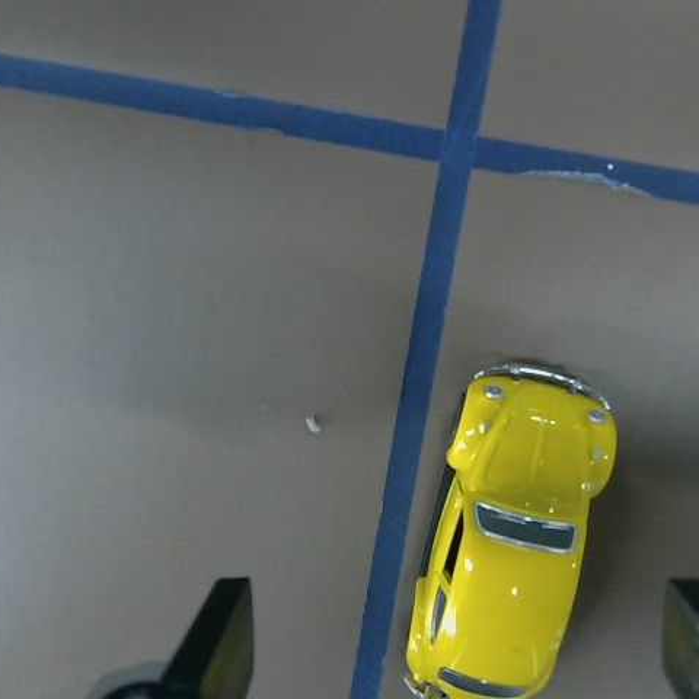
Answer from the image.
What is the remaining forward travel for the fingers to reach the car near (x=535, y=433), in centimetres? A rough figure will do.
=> 2 centimetres
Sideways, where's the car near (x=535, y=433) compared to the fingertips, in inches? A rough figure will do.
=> right by 1 inch
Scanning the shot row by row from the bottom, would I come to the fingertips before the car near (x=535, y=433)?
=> yes
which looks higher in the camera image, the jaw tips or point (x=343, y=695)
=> the jaw tips
